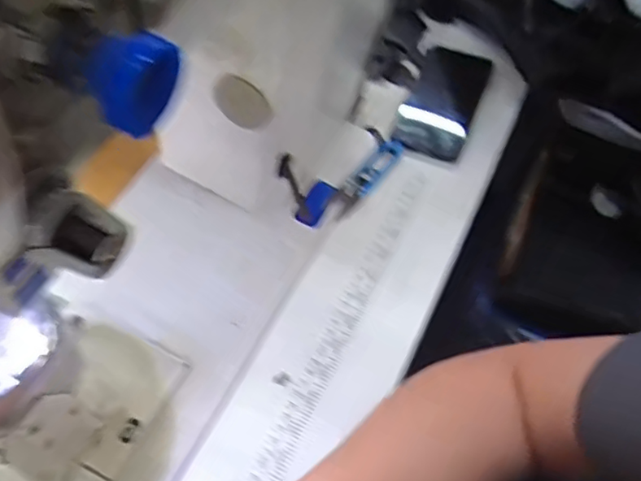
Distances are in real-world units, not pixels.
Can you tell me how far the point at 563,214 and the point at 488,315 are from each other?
0.179 m

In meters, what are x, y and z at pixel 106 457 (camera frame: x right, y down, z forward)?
(-0.153, 0.156, 0.419)

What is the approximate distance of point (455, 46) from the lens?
81.4cm

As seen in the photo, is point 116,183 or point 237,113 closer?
point 237,113

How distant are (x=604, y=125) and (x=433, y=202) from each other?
25.5cm

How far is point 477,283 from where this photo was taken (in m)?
0.714

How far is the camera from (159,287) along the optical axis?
493 millimetres

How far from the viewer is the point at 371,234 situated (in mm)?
564

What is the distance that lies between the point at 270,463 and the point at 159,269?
0.609 feet

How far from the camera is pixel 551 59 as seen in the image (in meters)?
0.673

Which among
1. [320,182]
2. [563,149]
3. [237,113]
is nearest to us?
[237,113]

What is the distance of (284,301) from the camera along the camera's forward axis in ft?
1.681

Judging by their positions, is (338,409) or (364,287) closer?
(338,409)

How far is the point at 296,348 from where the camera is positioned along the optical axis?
0.491 meters

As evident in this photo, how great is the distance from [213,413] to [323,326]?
0.117 m

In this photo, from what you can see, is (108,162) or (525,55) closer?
(108,162)

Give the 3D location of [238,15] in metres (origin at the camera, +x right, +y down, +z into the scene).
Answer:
(-0.052, -0.142, 0.369)

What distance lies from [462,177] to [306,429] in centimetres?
33.3

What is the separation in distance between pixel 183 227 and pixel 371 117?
0.266m

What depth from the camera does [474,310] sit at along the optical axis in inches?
28.81

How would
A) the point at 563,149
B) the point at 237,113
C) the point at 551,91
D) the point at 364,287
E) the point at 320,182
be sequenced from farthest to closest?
the point at 563,149 > the point at 551,91 > the point at 320,182 > the point at 364,287 > the point at 237,113

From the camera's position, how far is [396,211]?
1.934 feet

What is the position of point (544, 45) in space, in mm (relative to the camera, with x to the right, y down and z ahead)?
(257, -225, 673)
